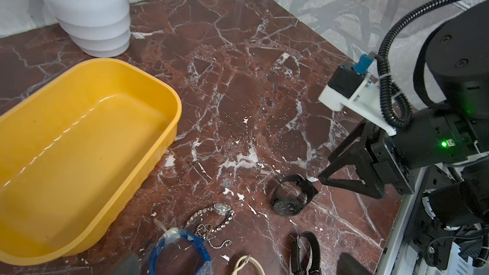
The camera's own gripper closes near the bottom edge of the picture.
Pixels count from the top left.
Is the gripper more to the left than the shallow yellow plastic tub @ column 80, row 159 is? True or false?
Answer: False.
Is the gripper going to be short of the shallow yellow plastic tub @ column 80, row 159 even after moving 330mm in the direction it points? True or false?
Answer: False.
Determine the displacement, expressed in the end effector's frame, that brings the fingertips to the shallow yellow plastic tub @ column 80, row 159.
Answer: Left: 226mm; down: 49mm; forward: 185mm.
